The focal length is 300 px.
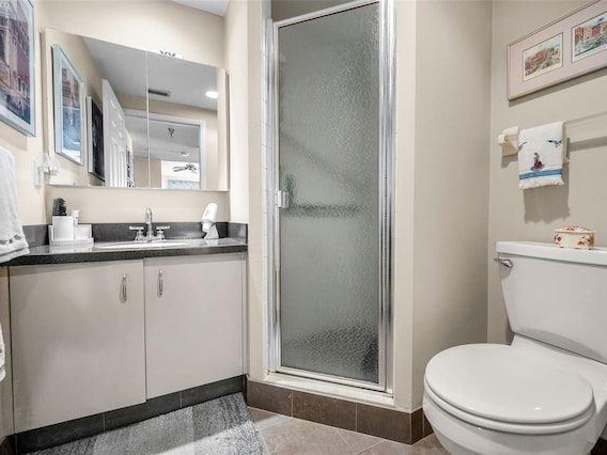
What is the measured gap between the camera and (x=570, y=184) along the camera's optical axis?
126 centimetres

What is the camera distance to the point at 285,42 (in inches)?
61.9

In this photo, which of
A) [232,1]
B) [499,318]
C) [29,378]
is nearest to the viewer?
[29,378]

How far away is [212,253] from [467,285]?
130 cm

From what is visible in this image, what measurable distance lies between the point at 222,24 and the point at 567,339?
104 inches

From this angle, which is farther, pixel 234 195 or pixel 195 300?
pixel 234 195

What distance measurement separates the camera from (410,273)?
128 cm

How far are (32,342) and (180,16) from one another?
2.05 meters

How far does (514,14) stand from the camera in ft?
4.75

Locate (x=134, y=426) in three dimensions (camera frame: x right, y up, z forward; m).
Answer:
(-0.79, -0.94, 1.44)

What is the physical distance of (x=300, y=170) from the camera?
5.19ft

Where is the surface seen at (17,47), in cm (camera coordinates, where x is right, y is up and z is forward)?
(-124, 78, 134)

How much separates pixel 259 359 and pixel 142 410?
1.92 ft

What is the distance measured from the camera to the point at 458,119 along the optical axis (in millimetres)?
1415

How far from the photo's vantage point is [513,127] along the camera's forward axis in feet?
4.60

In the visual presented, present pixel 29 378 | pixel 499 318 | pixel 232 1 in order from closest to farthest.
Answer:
pixel 29 378 < pixel 499 318 < pixel 232 1

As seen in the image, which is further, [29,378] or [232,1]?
[232,1]

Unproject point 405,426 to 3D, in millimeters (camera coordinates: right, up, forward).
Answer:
(443, -862, 1290)

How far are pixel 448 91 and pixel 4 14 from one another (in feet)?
6.20

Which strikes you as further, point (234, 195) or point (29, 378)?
point (234, 195)

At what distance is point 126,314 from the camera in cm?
139

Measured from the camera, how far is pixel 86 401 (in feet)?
4.38

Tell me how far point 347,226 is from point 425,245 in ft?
1.25
